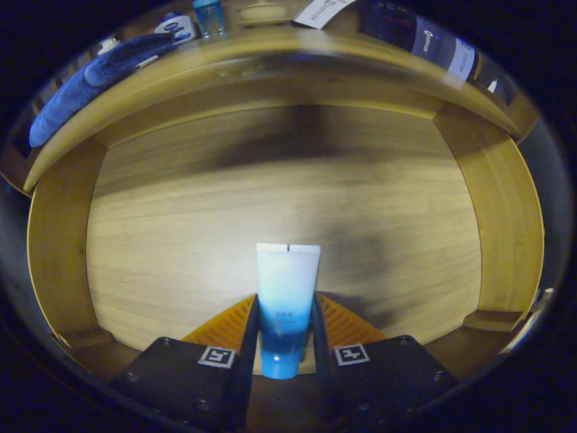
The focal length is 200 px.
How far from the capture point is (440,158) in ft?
0.574

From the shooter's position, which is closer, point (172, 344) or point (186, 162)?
point (172, 344)

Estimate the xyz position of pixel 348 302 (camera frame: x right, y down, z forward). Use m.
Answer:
(0.048, 0.078, 0.137)

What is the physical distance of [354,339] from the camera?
78 mm

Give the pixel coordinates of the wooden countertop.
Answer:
(235, 56)

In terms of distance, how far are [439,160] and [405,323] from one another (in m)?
0.207

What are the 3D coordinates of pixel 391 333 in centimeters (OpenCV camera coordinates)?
(9.2, 11.7, 12.6)

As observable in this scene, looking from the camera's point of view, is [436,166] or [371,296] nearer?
[371,296]

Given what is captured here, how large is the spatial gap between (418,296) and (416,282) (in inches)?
0.59

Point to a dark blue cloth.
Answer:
(89, 80)

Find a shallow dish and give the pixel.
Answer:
(261,12)

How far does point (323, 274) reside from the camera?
0.470 ft

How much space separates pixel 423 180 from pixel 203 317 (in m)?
0.253

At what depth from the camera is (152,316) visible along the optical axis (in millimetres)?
128

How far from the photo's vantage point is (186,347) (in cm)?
6.2

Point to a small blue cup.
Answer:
(210, 17)

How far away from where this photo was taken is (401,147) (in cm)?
17.6

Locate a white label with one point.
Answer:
(461, 62)

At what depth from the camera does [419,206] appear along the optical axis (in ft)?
0.519

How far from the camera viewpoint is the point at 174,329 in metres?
0.126

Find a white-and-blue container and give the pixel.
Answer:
(175, 27)

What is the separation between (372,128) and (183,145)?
20.5 cm

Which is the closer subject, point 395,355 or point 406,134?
point 395,355
